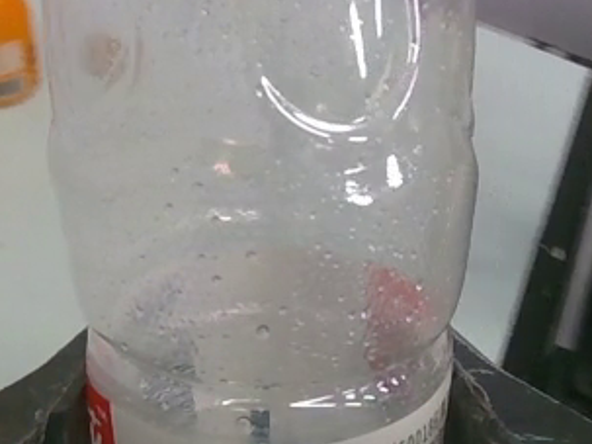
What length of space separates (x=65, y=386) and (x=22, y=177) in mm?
462

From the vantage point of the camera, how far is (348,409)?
93 mm

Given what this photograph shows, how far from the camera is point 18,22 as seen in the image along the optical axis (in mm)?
530

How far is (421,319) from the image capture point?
0.106 meters

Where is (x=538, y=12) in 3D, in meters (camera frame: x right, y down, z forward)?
(0.236, -0.204, 0.751)

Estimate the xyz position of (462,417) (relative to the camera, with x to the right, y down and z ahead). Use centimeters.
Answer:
(2.3, 2.7, 10.5)

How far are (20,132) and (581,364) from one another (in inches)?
16.59

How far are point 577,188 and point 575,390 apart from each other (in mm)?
191

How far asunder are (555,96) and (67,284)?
440 millimetres

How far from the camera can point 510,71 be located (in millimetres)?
680

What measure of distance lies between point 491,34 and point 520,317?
30.5 cm

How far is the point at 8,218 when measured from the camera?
511 mm

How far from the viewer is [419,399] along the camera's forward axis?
0.100 meters

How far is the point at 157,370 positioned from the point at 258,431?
16 millimetres

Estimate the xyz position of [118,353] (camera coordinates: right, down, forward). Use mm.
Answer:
(-23, 17, 98)

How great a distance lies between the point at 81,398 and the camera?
0.103 metres

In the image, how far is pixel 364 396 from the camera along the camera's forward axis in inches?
3.75

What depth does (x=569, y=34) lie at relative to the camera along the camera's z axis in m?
0.752
